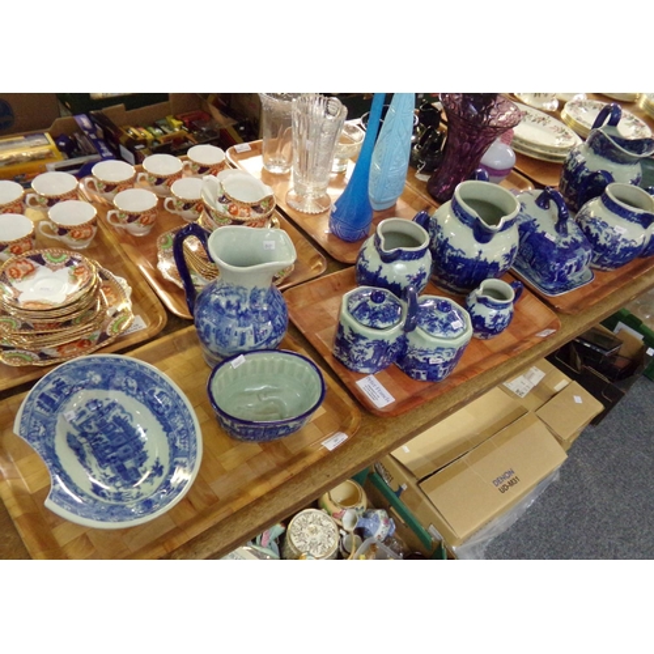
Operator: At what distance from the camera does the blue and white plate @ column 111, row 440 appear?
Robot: About 111.7 centimetres from the camera.
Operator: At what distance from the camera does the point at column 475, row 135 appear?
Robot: About 146.8 centimetres from the camera.
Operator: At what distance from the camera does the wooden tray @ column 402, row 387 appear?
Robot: About 123.6 centimetres from the camera.
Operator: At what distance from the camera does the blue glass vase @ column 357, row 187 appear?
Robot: About 139.5 centimetres from the camera.
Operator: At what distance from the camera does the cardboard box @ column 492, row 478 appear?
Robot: About 163.3 centimetres from the camera.
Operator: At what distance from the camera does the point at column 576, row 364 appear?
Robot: About 201.4 centimetres from the camera.
